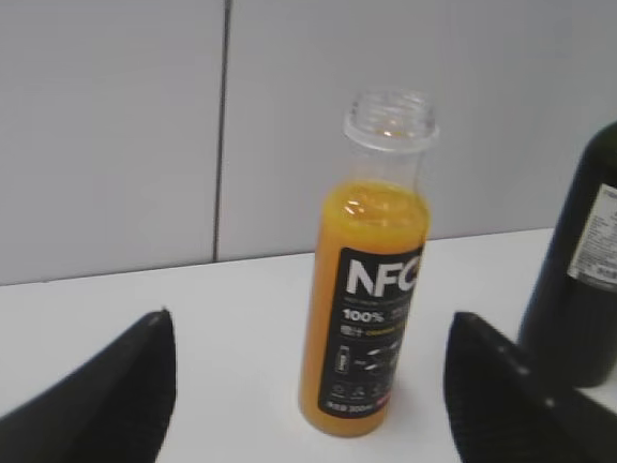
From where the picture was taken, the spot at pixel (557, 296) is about 327 mm away.
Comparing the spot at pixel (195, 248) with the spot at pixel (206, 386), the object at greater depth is the spot at pixel (195, 248).
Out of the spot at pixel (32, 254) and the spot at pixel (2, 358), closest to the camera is the spot at pixel (2, 358).
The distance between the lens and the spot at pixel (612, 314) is 311 mm.
